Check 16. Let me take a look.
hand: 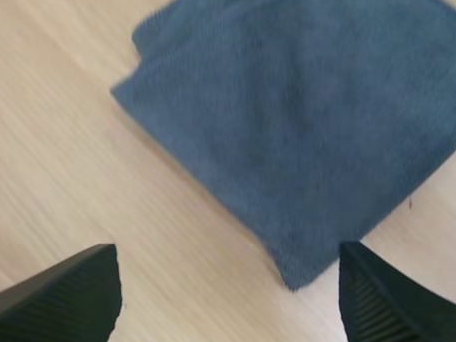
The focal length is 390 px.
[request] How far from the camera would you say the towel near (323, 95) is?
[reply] roughly 228 mm
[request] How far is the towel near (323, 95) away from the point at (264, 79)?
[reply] roughly 37 mm
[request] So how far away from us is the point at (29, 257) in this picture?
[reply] roughly 231 mm
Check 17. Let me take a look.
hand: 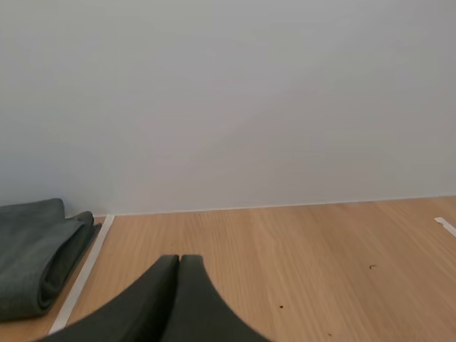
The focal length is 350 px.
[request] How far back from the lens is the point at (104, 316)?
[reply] roughly 72 mm
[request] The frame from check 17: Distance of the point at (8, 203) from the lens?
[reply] roughly 481 mm
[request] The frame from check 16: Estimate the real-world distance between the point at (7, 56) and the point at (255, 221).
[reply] roughly 197 mm
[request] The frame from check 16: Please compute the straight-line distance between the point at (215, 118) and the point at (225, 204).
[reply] roughly 49 mm
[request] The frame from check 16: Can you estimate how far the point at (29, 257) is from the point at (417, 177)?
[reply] roughly 225 mm
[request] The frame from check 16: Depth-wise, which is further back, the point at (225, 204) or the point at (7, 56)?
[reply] the point at (7, 56)
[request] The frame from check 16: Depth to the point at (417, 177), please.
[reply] roughly 214 mm
